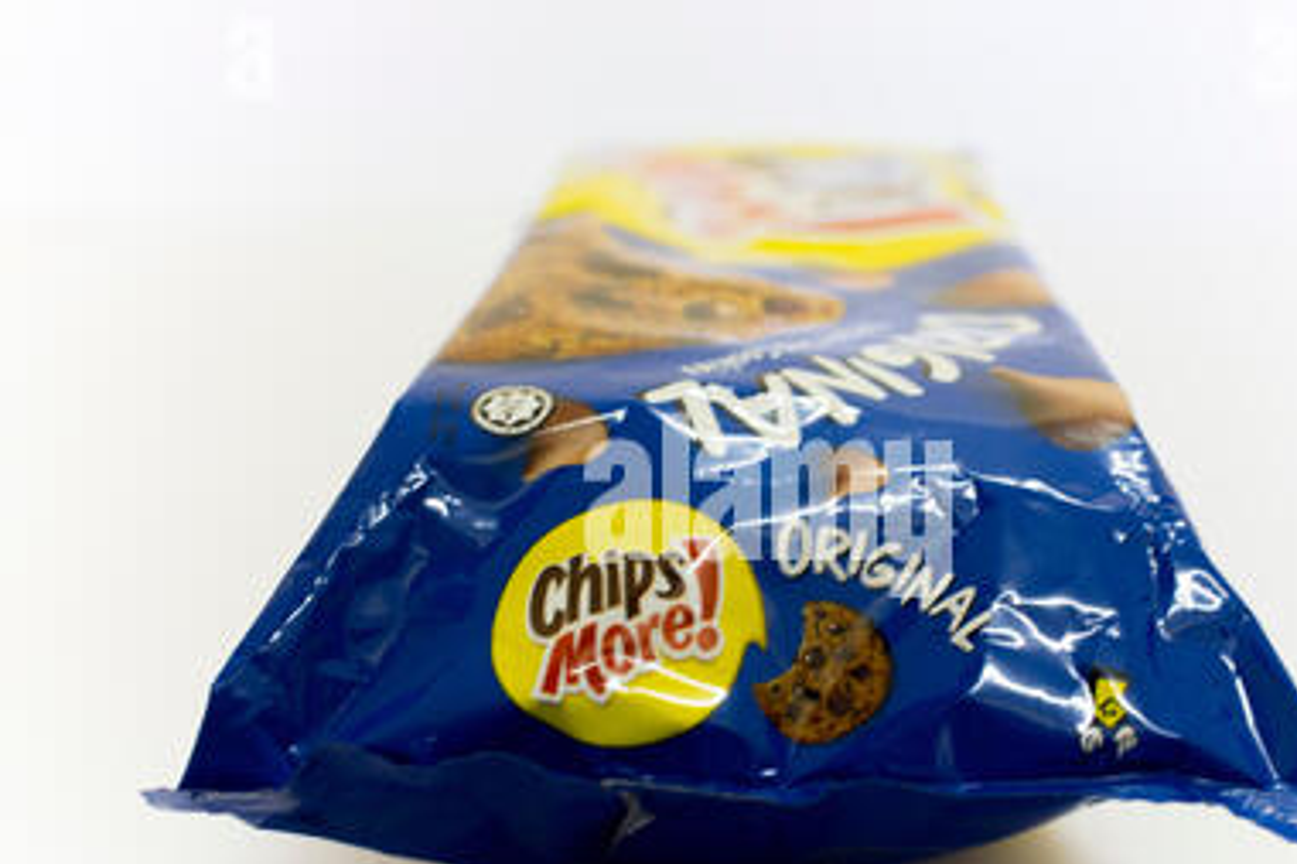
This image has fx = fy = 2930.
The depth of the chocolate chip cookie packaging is 269 mm.
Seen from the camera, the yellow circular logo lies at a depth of 266 mm.
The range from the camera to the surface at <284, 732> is 267 mm.
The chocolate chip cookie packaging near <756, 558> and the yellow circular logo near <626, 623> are 14 mm apart.
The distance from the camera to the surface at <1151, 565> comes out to 271 mm.
